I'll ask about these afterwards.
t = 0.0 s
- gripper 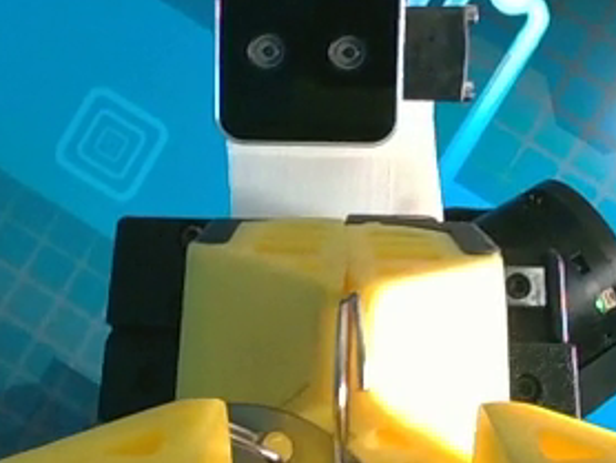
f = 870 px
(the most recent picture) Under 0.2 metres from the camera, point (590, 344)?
nope

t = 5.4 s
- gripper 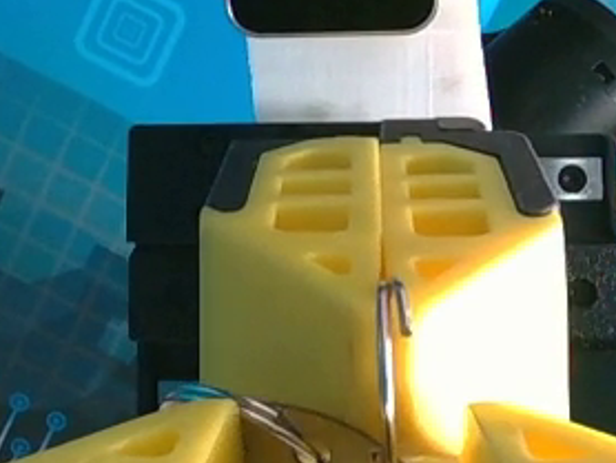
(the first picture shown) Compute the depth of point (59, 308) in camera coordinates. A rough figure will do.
About 0.73 metres.

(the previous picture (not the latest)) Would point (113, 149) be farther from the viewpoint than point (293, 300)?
yep

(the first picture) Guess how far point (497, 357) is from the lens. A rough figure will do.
0.13 metres from the camera.

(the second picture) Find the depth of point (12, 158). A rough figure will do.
0.73 metres or so.

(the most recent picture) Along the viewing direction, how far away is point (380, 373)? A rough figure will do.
It's about 0.09 metres away.

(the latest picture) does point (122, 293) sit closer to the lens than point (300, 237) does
nope

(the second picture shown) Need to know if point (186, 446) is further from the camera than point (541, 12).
nope

